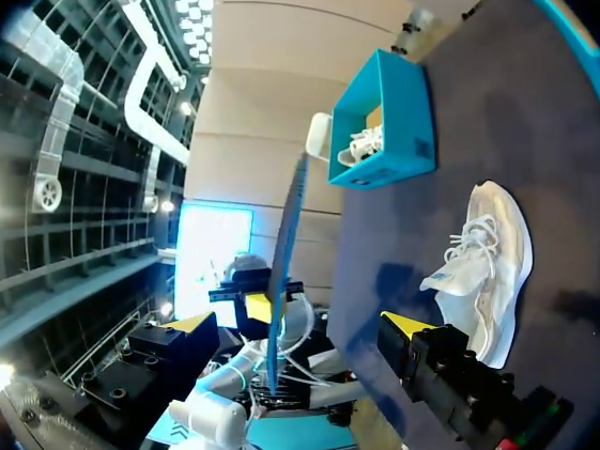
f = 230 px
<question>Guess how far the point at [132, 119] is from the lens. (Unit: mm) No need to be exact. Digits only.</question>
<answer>3202</answer>
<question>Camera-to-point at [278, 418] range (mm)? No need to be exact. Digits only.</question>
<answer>1875</answer>
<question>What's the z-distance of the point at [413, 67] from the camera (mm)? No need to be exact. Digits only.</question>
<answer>414</answer>
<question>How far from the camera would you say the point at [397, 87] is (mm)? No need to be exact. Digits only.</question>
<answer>400</answer>
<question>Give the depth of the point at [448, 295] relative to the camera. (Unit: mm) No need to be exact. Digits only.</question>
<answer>247</answer>
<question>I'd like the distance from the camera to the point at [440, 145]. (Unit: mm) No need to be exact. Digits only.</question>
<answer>401</answer>
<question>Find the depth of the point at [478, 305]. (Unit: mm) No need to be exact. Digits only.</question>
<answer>184</answer>
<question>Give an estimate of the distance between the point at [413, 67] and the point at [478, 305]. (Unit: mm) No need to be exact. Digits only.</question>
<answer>548</answer>
